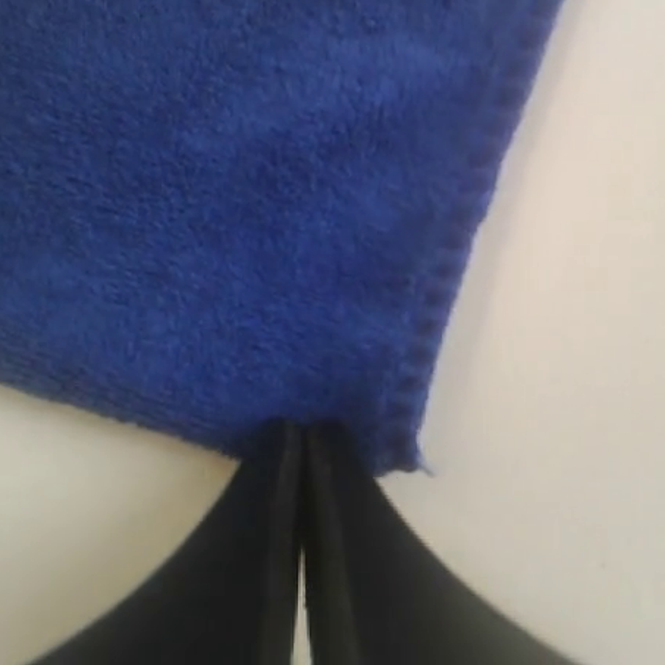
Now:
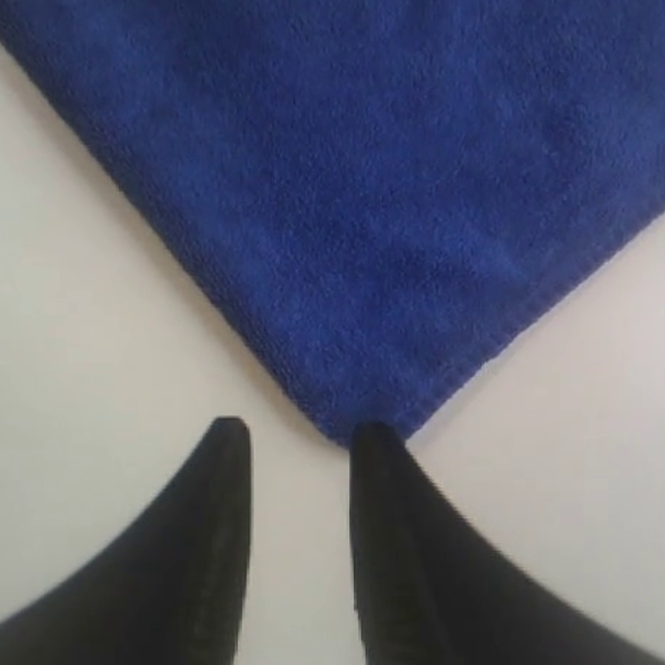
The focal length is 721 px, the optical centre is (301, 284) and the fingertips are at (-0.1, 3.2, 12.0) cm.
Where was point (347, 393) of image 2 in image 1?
[301, 409]
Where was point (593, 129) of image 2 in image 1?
out of view
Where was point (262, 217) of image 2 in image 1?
[37, 242]
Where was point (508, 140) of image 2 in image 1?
out of view
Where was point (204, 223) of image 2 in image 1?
out of view
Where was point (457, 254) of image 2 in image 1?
[339, 100]
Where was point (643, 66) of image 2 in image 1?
out of view
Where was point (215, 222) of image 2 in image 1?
out of view
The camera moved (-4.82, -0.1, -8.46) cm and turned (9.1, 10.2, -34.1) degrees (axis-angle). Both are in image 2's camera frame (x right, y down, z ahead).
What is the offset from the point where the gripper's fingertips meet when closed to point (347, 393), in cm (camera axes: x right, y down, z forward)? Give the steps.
Same point in image 1: (301, 409)
Lens distortion: small
With the camera's turn undone = (301, 409) rotated by (-9.1, -10.2, 34.1) degrees = (66, 467)
Shift in x = 66 - 347 = -281 px
Pixels from centre = 66 - 301 = -235 px
Depth = (focal length * move right - pixels from centre * move ahead) / shift = (721 * (-4.82) - (-235) * (-8.46)) / (-281) = (-3475.22 - 1988.1) / (-281) = -5463.32 / (-281) = 19.4 cm
Right of the camera = (x - centre x) * depth / focal length = (347 - 301) * 19.4 / 721 = 1.2 cm
Down from the camera = (y - centre y) * depth / focal length = (393 - 284) * 19.4 / 721 = 2.9 cm
From the fingertips = (right, down, depth) - fingertips = (1.2, 2.9, 19.4) - (-0.1, 3.2, 12.0) = (1.3, -0.3, 7.4) cm
Would closing now pinch that exact spot? no
